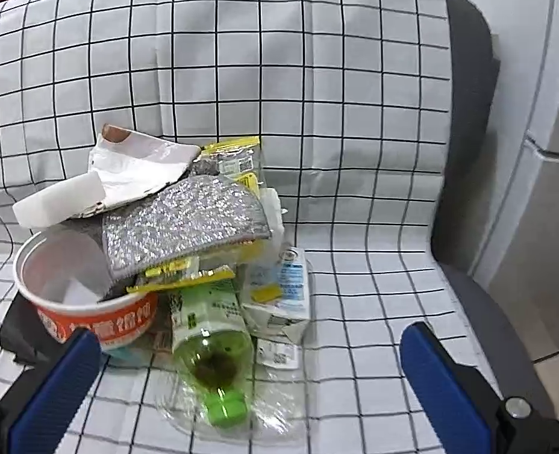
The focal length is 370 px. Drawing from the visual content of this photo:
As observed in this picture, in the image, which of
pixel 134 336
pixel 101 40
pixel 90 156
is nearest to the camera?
pixel 134 336

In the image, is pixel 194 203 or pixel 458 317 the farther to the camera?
pixel 458 317

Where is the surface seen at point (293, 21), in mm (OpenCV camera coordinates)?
(18, -221, 357)

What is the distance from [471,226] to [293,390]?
1.515ft

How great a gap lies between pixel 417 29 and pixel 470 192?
1.084ft

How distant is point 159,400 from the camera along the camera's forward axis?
277 mm

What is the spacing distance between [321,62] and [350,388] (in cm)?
33.0

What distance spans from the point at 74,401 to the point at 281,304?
0.860 feet

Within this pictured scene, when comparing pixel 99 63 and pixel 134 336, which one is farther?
pixel 99 63

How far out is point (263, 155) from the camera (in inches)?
16.25

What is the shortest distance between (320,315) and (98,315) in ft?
0.741

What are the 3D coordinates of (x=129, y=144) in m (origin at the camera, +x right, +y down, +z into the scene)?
(-0.162, -0.091, 0.375)

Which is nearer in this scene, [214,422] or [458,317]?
[214,422]

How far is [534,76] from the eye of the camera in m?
0.392

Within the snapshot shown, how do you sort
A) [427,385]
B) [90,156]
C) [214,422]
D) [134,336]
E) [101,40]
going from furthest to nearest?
[90,156]
[101,40]
[134,336]
[214,422]
[427,385]

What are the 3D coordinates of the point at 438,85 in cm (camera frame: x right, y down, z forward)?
(18.9, -16.4, 38.6)

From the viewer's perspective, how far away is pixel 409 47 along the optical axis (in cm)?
37.3

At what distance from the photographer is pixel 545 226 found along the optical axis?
0.474 metres

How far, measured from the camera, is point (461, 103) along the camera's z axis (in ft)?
1.290

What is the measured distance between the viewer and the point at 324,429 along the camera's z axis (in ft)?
0.894

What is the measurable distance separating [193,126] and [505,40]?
1.561 feet

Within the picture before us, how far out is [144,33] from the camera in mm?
333

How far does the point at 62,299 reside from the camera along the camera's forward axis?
32.4cm
